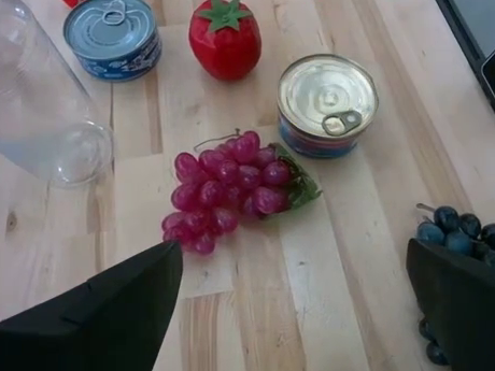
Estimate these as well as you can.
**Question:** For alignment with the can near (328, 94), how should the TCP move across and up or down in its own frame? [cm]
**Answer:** 4.2 cm to the right and 3.2 cm up.

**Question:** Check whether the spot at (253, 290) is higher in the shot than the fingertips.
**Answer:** No.

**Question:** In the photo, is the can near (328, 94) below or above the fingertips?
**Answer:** Above.

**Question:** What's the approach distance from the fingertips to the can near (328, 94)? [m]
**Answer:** Around 0.205 m.

